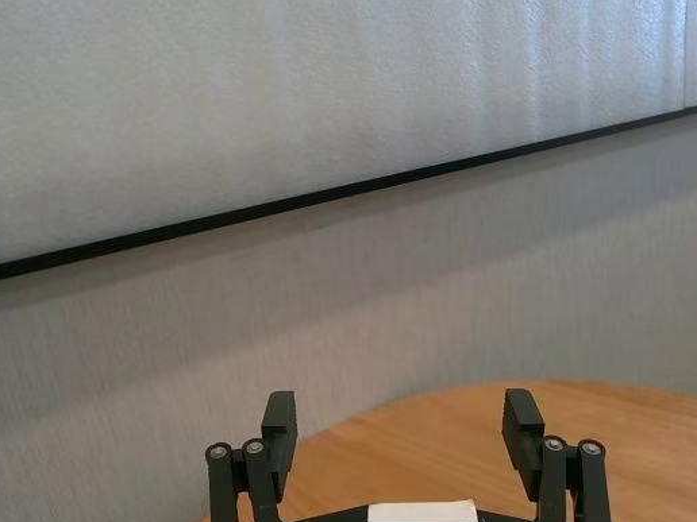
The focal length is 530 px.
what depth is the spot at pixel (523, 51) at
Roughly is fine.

57 centimetres, roughly.

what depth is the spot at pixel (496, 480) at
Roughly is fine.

44 centimetres, roughly.

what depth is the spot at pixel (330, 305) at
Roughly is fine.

53 centimetres, roughly.

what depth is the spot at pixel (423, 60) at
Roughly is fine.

51 centimetres, roughly.

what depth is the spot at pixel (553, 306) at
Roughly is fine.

71 centimetres, roughly.

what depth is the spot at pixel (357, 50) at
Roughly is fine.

48 centimetres, roughly.

